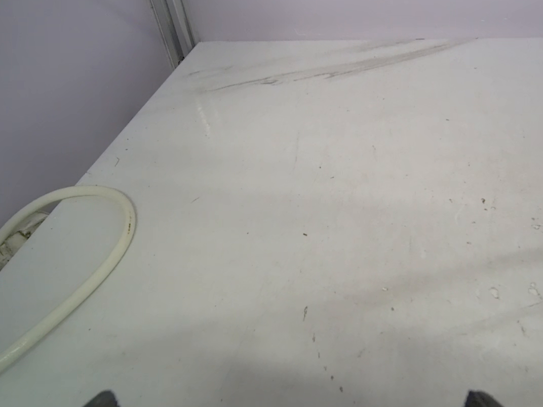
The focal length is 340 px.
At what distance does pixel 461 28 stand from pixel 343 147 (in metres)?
0.229

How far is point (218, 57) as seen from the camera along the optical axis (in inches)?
15.96

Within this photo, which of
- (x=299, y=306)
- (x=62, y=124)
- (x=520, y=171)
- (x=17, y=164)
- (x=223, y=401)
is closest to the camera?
(x=223, y=401)

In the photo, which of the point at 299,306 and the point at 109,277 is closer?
the point at 299,306

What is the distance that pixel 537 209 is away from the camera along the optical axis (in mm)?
193

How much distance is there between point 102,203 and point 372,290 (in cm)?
20.1

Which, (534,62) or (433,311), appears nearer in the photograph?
(433,311)

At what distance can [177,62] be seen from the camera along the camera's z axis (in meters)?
0.453

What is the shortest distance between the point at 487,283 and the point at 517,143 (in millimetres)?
119

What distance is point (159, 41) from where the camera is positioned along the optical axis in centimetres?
42.8

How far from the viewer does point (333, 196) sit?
0.230 m

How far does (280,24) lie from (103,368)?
0.393 meters

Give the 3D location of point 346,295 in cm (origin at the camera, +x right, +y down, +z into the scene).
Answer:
(4.1, 4.7, 17.9)

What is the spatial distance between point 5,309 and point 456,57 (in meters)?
0.402

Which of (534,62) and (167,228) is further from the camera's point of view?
(534,62)

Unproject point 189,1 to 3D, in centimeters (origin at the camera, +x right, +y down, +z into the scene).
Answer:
(-10.0, -23.6, 44.7)

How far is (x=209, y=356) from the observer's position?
0.562ft

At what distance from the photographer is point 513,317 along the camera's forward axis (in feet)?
0.511

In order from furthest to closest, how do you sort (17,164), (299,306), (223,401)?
(17,164)
(299,306)
(223,401)

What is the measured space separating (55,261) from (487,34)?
0.446 meters

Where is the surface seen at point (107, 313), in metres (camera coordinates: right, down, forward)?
(-0.093, 0.059, 0.200)

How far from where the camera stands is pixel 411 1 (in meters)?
0.368

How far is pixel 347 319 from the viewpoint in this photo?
171 mm
